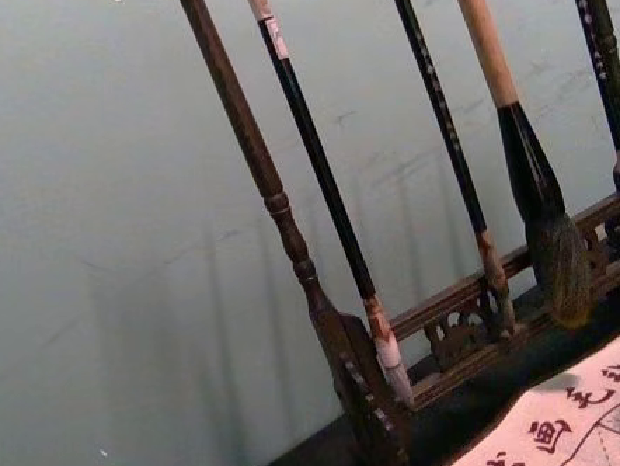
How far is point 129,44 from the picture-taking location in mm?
346

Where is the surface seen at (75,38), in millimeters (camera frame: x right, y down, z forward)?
(-147, -121, 332)

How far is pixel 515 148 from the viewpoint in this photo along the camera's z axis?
258mm

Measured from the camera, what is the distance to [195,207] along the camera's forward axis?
1.245 feet

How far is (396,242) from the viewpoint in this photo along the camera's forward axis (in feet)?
1.389

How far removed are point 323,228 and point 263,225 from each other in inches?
1.85

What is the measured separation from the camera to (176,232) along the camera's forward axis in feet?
1.234

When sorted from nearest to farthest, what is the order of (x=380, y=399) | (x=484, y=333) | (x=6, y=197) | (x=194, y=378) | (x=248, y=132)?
(x=248, y=132) → (x=380, y=399) → (x=484, y=333) → (x=6, y=197) → (x=194, y=378)

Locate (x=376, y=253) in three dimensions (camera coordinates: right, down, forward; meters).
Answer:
(0.049, 0.015, 0.416)

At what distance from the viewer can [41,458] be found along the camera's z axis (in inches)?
13.87

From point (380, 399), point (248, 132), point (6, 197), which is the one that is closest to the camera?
point (248, 132)

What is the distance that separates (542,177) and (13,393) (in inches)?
13.18

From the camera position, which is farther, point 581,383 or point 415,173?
point 415,173

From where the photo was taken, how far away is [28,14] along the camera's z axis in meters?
0.319

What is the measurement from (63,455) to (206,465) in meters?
0.098

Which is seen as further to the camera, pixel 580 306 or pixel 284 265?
pixel 284 265

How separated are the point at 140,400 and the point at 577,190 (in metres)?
0.400

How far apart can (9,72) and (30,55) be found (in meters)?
0.016

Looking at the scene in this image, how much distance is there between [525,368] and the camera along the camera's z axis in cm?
30.0

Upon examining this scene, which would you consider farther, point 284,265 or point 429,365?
point 284,265

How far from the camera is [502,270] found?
0.277m

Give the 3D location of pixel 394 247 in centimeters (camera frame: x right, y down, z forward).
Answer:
(6.3, 1.1, 42.3)

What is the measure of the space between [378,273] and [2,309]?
0.853 feet
